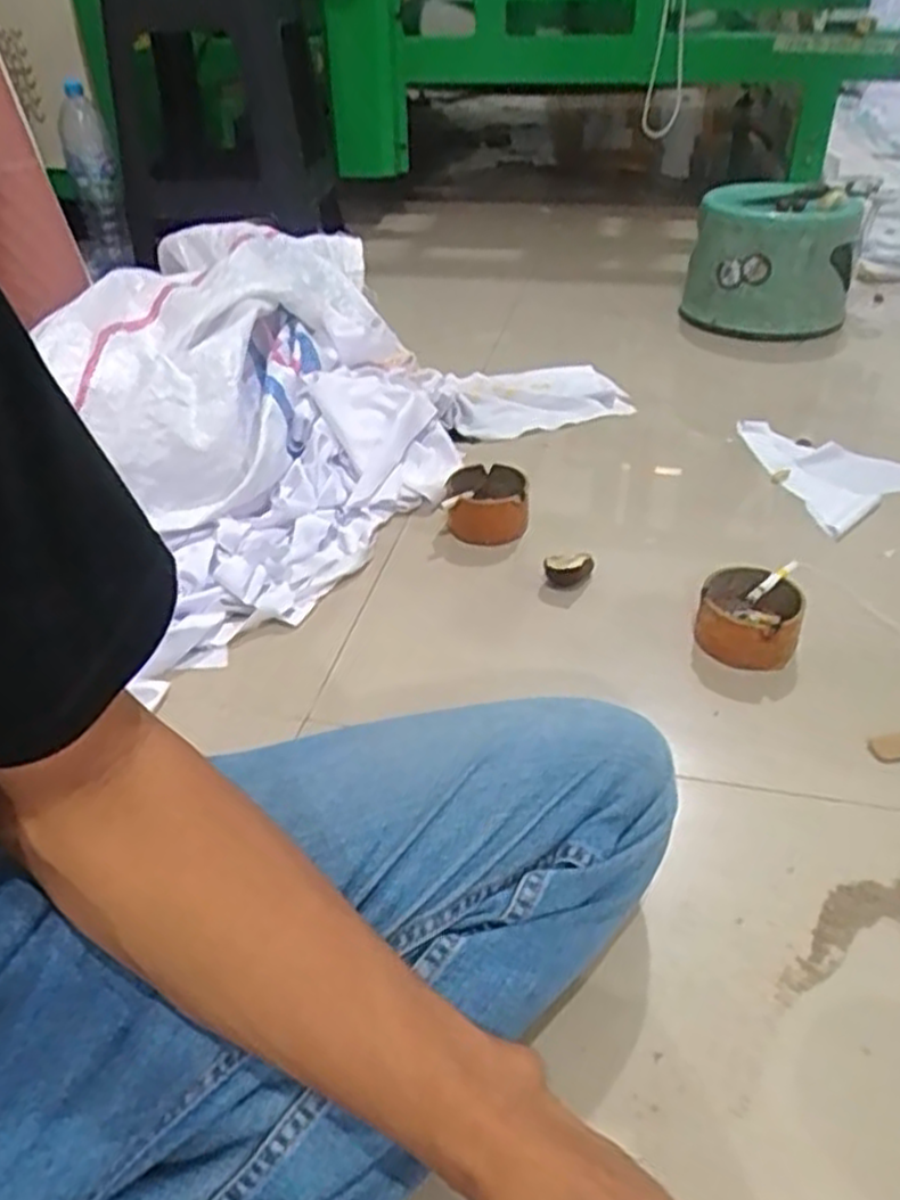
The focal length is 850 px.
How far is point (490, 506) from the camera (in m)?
0.86
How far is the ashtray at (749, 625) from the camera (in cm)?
72.5
